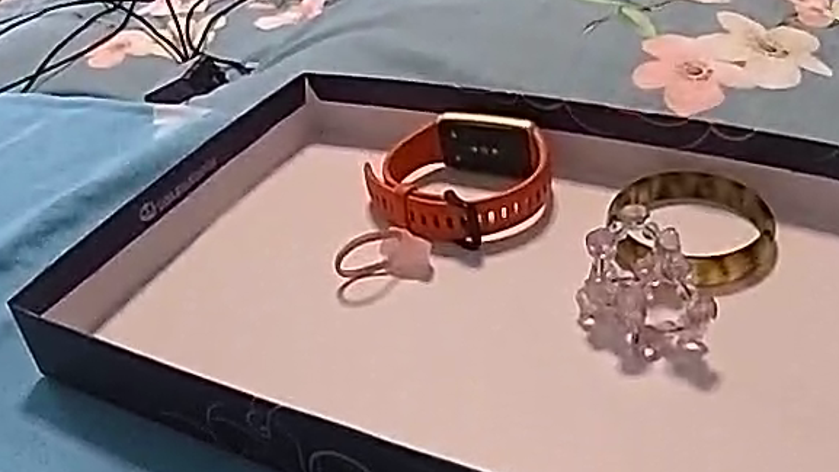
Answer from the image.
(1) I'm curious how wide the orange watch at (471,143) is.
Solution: 0.072 m
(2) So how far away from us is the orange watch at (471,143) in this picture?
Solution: 0.352 m
